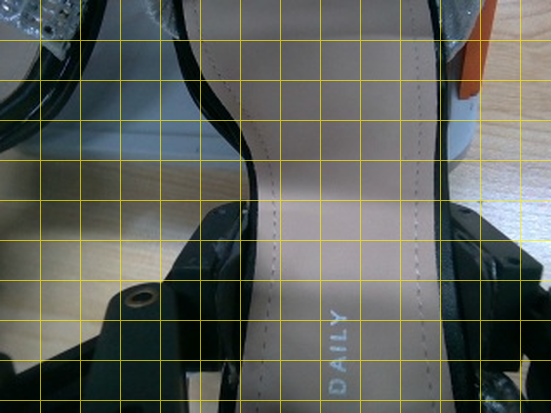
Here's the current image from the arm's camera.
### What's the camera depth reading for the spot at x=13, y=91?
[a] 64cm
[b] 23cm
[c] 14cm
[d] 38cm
[c]

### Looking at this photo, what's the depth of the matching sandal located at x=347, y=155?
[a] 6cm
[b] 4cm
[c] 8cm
[c]

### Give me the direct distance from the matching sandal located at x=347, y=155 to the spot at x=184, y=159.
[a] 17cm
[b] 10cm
[b]

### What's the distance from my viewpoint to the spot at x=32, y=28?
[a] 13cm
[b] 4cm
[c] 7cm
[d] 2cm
[a]

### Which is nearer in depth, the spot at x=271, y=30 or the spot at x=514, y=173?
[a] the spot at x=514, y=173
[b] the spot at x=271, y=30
[b]

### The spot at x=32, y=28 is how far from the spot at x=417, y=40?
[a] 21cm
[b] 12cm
[b]

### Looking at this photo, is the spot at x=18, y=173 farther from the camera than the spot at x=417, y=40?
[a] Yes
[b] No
[a]

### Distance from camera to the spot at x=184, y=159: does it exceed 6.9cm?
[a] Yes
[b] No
[a]

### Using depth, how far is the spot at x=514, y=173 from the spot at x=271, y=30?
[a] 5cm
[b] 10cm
[b]

